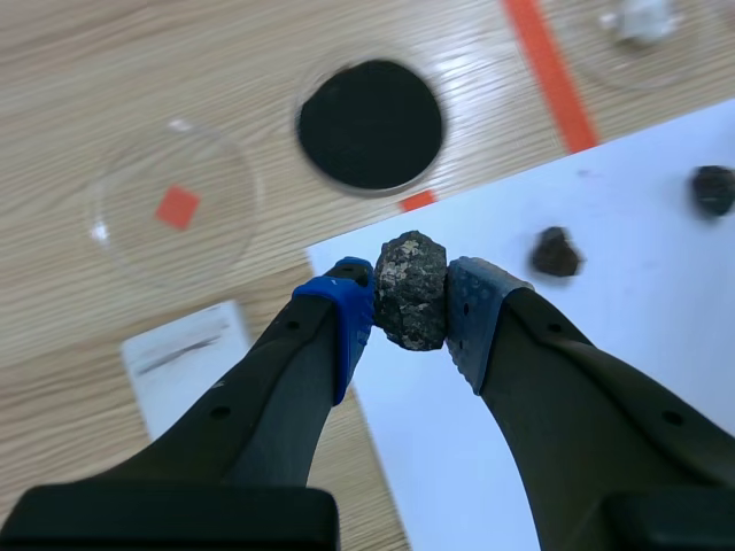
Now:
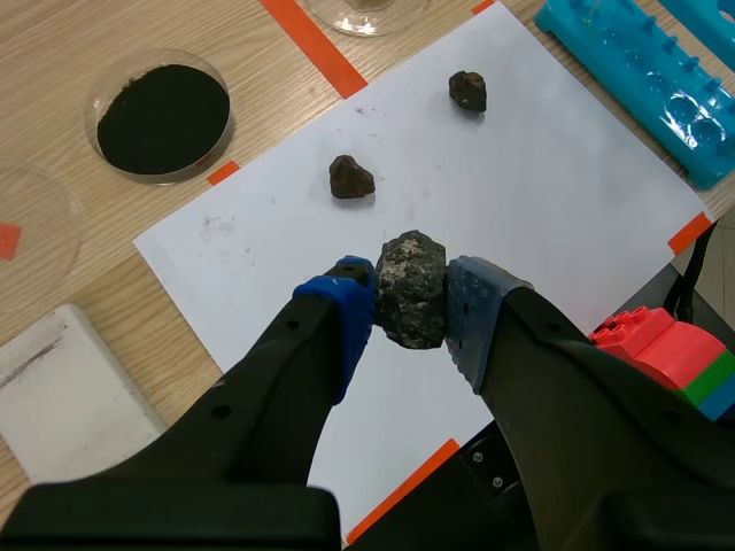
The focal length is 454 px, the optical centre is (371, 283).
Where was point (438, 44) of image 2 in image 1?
[693, 116]
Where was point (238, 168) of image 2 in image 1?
[435, 200]
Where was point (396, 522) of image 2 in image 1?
out of view
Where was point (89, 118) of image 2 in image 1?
[292, 97]
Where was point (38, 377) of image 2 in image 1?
[189, 370]
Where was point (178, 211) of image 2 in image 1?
[361, 230]
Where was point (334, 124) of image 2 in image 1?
[551, 180]
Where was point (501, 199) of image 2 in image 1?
[710, 322]
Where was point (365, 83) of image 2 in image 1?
[599, 141]
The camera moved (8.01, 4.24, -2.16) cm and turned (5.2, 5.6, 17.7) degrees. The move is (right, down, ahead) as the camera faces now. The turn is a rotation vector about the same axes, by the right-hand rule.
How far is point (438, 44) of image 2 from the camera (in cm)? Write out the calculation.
In image 1: (693, 116)
Lens distortion: small
Without the rotation = (693, 116) rotated by (-5.2, -5.6, -17.7) degrees = (569, 94)
Shift in x = 569 - 438 = 131 px
Pixels from centre = 569 - 371 = 198 px
Depth = (focal length × move right - pixels from centre × move ahead) / shift = (454 × 8.01 - 198 × (-2.16)) / 131 = (3636.54 - (-427.68)) / 131 = 4064.22 / 131 = 31.0 cm
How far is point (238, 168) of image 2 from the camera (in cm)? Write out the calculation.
In image 1: (435, 200)
Lens distortion: small
Without the rotation = (435, 200) rotated by (-5.2, -5.6, -17.7) degrees = (369, 233)
Shift in x = 369 - 238 = 131 px
Pixels from centre = 369 - 371 = -2 px
Depth = (focal length × move right - pixels from centre × move ahead) / shift = (454 × 8.01 - (-2) × (-2.16)) / 131 = (3636.54 - 4.32) / 131 = 3632.22 / 131 = 27.7 cm
